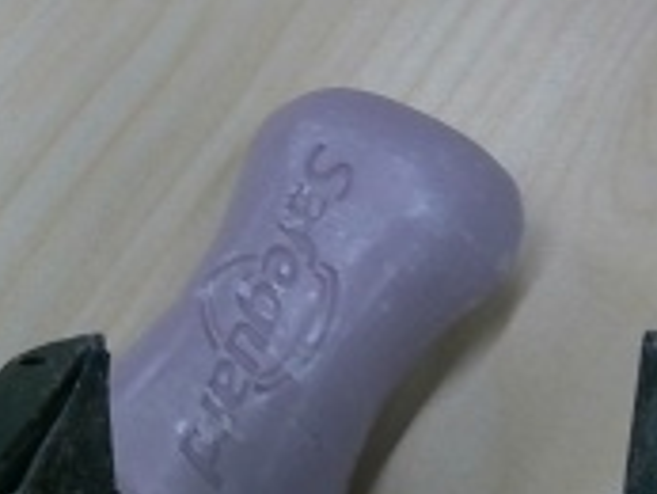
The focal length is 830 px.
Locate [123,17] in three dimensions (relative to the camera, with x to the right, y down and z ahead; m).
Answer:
(-0.047, -0.052, 0.194)

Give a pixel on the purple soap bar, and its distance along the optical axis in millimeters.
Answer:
(320, 359), 130 millimeters

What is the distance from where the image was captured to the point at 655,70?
174 mm

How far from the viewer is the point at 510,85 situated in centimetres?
17.6

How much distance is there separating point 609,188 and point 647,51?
0.106ft

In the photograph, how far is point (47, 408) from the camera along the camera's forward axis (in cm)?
7.9

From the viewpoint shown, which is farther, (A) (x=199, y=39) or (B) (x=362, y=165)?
(A) (x=199, y=39)

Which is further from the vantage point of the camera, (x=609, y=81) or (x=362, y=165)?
(x=609, y=81)

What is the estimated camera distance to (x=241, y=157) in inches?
6.96

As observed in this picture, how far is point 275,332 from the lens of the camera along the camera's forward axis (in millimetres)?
131

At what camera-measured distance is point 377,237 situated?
13.6 centimetres

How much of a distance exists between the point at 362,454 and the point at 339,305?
0.111 feet

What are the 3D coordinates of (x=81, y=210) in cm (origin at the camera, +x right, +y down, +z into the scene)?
(-5.3, -0.7, 17.6)

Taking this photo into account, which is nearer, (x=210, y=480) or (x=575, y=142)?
(x=210, y=480)

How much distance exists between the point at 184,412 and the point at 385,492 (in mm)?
43

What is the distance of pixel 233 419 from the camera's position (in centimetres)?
12.6

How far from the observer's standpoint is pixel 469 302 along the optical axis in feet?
0.47

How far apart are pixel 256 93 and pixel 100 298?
5.5 cm
